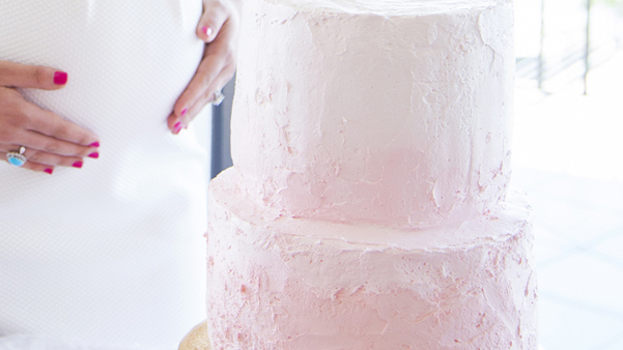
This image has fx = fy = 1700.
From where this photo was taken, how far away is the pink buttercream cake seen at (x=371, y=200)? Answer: 1.26 m
